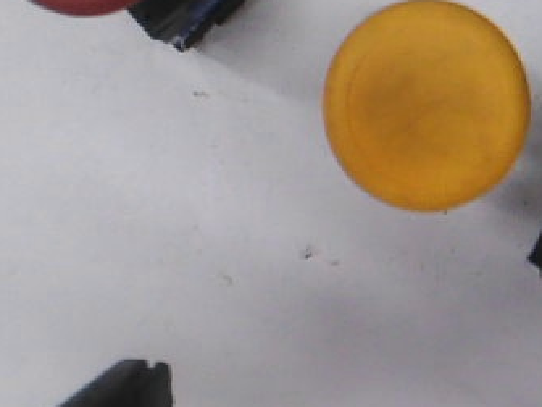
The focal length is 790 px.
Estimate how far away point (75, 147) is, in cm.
22.3
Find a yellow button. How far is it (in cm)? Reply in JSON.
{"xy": [426, 88], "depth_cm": 14.3}
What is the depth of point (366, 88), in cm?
14.4
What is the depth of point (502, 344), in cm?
22.7
